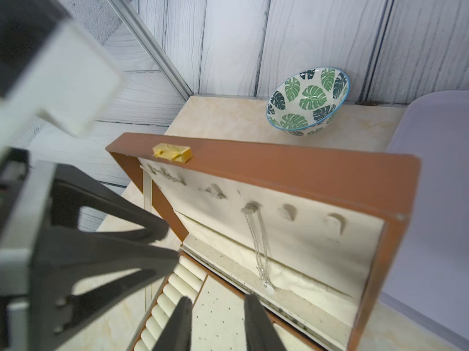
The leaf-patterned bowl at 304,104: nearer than 20 cm to the end effector's fingertips? (Y/N)
N.
The lilac tray at 443,284, relative to the gripper: left side or right side?
Right.
How far ahead of the fingertips, along the gripper's axis, is the lilac tray at 443,284 in cm?
7.1 cm.
